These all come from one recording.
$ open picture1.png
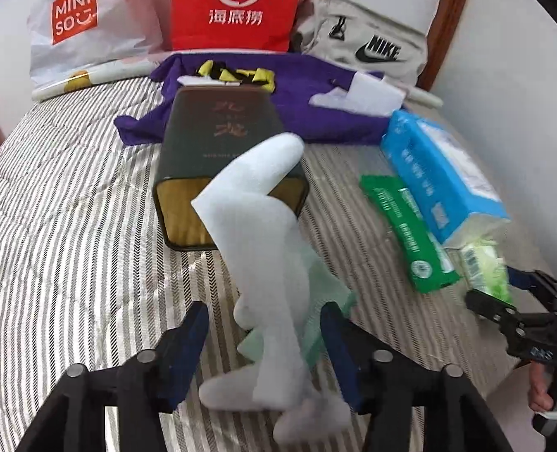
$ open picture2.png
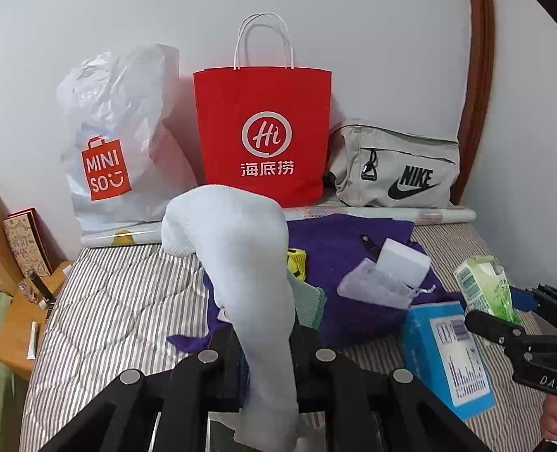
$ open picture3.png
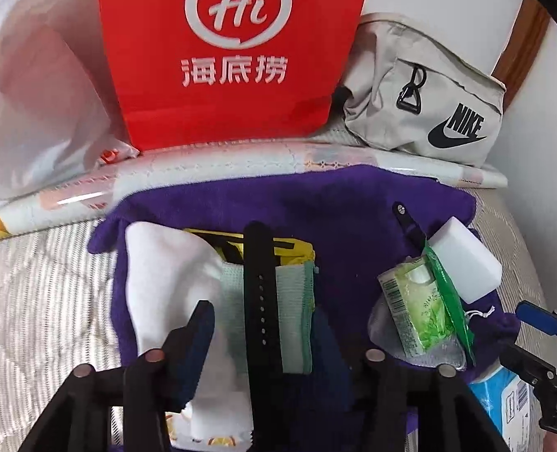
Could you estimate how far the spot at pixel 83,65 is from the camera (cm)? 15.0 cm
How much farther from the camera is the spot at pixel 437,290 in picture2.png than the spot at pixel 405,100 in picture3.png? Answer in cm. 7.4 cm
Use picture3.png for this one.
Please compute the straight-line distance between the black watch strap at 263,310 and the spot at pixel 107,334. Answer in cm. 12.4 cm
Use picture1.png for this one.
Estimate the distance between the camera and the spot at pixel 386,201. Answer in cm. 21.7 cm
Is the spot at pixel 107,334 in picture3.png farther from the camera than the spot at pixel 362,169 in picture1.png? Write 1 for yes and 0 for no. 0
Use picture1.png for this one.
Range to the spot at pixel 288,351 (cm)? 9.9 cm
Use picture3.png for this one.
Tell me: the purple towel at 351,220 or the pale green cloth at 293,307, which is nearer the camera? the pale green cloth
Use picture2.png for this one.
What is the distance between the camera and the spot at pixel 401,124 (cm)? 56.4 cm
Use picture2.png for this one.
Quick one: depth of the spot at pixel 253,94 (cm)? 36.9 cm
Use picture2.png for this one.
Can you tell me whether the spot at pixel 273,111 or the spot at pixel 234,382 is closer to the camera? the spot at pixel 234,382
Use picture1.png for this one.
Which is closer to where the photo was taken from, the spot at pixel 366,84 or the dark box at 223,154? the dark box at 223,154
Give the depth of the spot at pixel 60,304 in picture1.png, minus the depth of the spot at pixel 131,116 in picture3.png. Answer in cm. -9.3 cm
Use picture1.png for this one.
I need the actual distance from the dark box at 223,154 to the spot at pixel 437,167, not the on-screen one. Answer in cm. 18.9 cm
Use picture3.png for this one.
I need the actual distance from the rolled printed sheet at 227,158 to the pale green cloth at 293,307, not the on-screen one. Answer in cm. 13.3 cm
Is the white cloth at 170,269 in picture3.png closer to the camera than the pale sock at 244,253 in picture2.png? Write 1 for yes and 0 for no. 0
